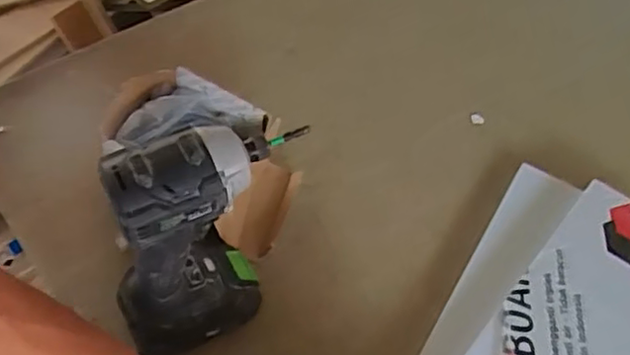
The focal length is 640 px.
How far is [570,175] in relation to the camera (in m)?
0.764

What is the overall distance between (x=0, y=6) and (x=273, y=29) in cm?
71.7

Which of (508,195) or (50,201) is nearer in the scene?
(50,201)

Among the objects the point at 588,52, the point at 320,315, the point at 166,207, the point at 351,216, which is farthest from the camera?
the point at 588,52

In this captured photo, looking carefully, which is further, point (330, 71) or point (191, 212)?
point (330, 71)

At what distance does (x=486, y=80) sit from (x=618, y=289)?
0.297 m

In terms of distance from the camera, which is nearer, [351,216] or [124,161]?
[124,161]

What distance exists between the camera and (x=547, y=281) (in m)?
0.629

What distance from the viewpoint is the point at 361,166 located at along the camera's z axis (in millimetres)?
741

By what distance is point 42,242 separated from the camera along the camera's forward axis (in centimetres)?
61.5

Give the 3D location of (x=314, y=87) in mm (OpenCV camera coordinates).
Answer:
(-2, -112, 803)

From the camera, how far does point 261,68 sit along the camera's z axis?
79.7 cm

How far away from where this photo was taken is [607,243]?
0.659 meters

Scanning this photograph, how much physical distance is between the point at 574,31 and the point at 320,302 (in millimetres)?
477

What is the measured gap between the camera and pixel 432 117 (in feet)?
2.607

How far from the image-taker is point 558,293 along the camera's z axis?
62.4cm

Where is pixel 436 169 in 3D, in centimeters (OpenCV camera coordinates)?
(13.4, -0.9, 74.3)

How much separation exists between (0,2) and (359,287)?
1.018 m

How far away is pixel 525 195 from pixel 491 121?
118mm

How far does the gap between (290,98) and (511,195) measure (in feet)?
0.899

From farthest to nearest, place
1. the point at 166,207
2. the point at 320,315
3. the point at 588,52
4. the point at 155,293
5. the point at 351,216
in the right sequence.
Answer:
the point at 588,52, the point at 351,216, the point at 320,315, the point at 155,293, the point at 166,207

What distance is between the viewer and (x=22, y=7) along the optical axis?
120.8 centimetres

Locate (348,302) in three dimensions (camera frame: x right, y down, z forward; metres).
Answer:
(0.031, 0.119, 0.629)
